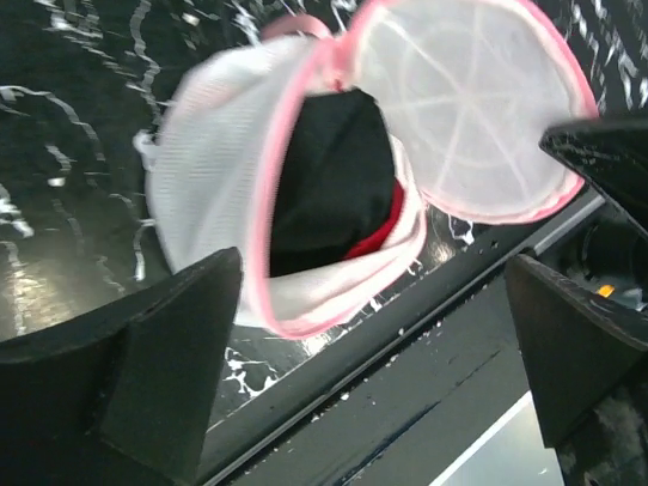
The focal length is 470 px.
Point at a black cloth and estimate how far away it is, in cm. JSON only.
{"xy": [336, 183], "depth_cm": 25.1}
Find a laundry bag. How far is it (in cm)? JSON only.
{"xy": [466, 67], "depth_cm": 23.5}
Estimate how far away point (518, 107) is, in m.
0.232
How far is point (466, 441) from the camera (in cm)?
42.1
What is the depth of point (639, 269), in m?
0.415
